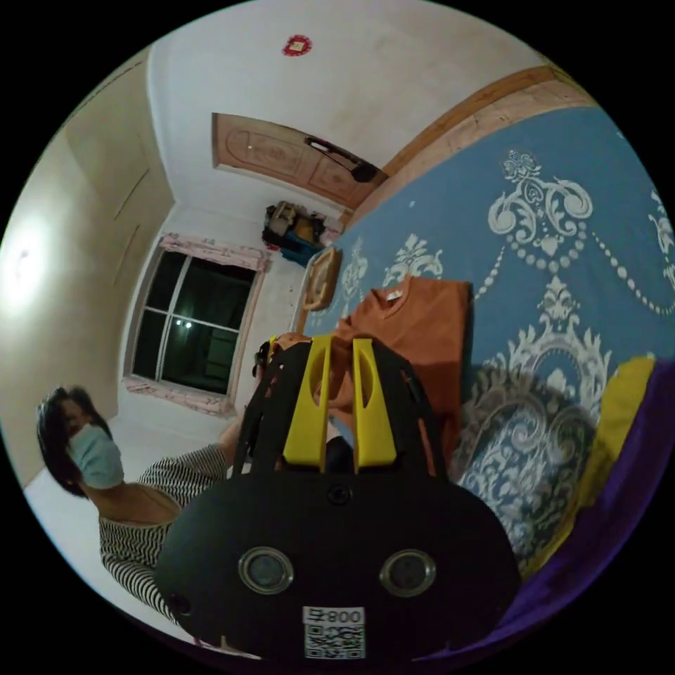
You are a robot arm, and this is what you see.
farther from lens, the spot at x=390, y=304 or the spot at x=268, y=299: The spot at x=268, y=299.
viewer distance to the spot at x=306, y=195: 2.62 m.
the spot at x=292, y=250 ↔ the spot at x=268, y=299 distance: 1.04 m.
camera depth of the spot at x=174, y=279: 3.04 m.
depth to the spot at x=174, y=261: 2.99 m.
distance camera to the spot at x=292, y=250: 3.34 m.
